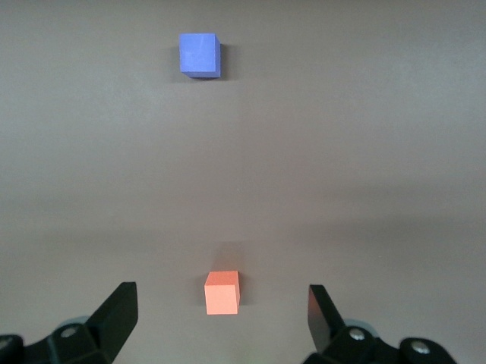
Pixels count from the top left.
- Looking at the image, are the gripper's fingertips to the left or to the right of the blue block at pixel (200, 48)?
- right
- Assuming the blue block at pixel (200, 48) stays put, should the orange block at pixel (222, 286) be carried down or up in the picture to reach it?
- up
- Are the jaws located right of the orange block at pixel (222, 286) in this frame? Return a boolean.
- true
